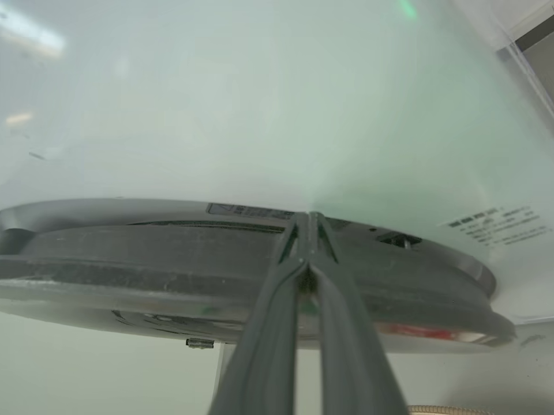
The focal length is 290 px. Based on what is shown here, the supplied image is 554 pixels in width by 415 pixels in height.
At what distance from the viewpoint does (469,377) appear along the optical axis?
47.6 centimetres

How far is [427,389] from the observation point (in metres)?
0.512

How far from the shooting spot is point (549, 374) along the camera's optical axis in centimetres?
41.5

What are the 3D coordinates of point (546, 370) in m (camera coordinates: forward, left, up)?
(0.419, -0.445, -0.272)

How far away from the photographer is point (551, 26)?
0.545 metres

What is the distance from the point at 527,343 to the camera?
1.477 ft

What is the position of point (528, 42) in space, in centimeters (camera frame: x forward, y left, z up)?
(57.9, -57.1, 37.8)

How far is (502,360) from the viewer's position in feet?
1.541

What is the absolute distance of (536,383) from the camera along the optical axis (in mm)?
425

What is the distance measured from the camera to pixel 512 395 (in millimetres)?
431

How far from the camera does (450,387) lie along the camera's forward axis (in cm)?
48.6
